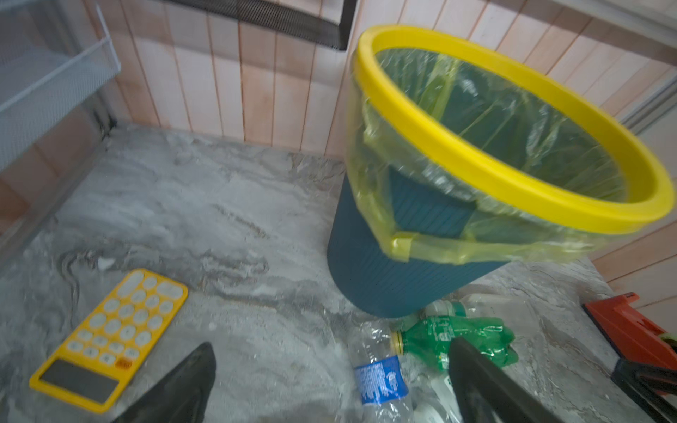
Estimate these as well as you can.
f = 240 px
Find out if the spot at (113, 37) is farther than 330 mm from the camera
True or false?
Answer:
true
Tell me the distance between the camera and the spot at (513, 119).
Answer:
302 mm
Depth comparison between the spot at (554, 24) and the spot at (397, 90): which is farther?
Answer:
the spot at (554, 24)
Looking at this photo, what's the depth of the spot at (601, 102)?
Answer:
545 mm
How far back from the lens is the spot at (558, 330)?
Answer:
448 mm
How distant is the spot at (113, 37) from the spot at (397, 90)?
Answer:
560 mm
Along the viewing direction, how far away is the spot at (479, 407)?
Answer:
79 mm
